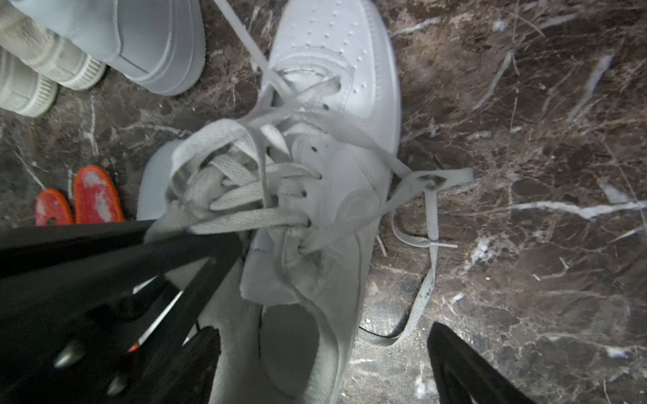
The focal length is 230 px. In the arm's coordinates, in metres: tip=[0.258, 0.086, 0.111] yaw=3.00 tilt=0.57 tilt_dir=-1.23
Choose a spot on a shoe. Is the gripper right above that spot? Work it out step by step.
Shoe: at (142, 35)
Where the gripper would land: (329, 324)
Gap right in the image ≈ -0.160 m
Gap up in the image ≈ 0.181 m
Image right, in the arm's axes = (cos(yaw), sin(yaw)) = (cos(3.00), sin(3.00)) = (-0.990, 0.141)
Image up, in the arm's axes = (-sin(yaw), cos(yaw)) = (-0.141, -0.990)
Move = gap right × image right + gap up × image up = -0.160 × (-0.990, 0.141) + 0.181 × (-0.141, -0.990) = (0.133, -0.202) m
Target = tip + move = (0.258, 0.086) + (0.133, -0.202) = (0.391, -0.116) m
Distance to move = √(0.133² + (-0.202)²) = 0.242 m
Lined up (within 0.02 m)? 0.242 ≥ 0.02, so no
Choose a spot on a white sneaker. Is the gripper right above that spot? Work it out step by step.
White sneaker: at (344, 73)
Where the gripper would land: (329, 324)
Gap right in the image ≈ 0.001 m
Gap up in the image ≈ 0.132 m
Image right, in the arm's axes = (cos(yaw), sin(yaw)) = (cos(3.00), sin(3.00)) = (-0.990, 0.141)
Image up, in the arm's axes = (-sin(yaw), cos(yaw)) = (-0.141, -0.990)
Move = gap right × image right + gap up × image up = 0.001 × (-0.990, 0.141) + 0.132 × (-0.141, -0.990) = (-0.020, -0.131) m
Target = tip + move = (0.258, 0.086) + (-0.020, -0.131) = (0.238, -0.045) m
Distance to move = √((-0.020)² + (-0.131)²) = 0.133 m
Lined up (within 0.02 m)? 0.133 ≥ 0.02, so no
